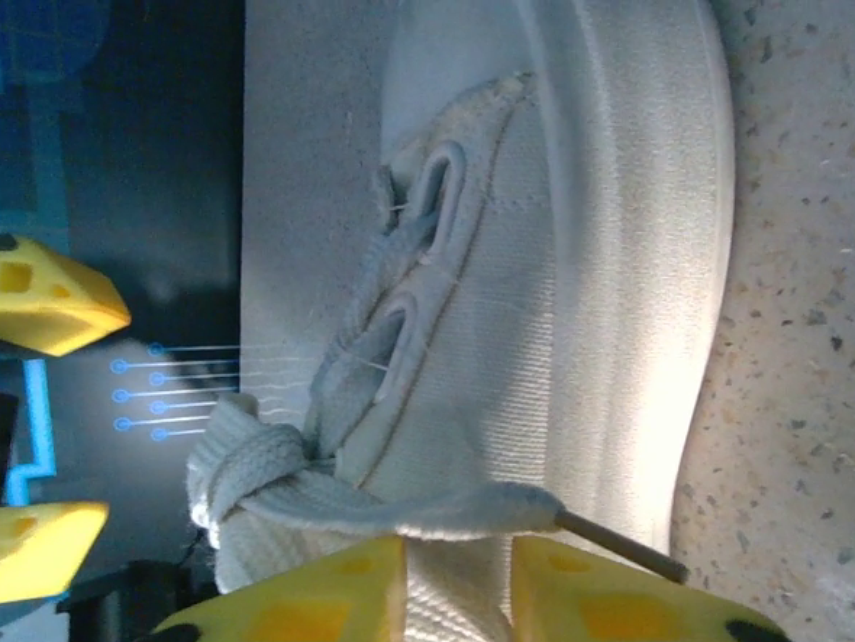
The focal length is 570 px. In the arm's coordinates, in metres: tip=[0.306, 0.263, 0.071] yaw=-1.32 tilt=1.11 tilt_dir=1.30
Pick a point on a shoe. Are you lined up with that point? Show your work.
Shoe: pixel (564, 261)
Going straight down, the gripper lands at: (625, 527)
Error right in the image: about 0.004 m
Error up in the image: about 0.051 m
Image right, in the arm's axes = (cos(yaw), sin(yaw)) = (cos(-1.32), sin(-1.32)) = (0.248, -0.969)
Image up, in the arm's axes = (-sin(yaw), cos(yaw)) = (0.969, 0.248)
Move = error right * image right + error up * image up = 0.004 * (0.248, -0.969) + 0.051 * (0.969, 0.248) = (0.050, 0.009) m
Target = tip + move = (0.306, 0.263) + (0.050, 0.009) = (0.356, 0.272) m
Distance to move = sqrt(0.050^2 + 0.009^2) = 0.051 m
Lined up (within 0.02 m)? 0.051 >= 0.02, so no
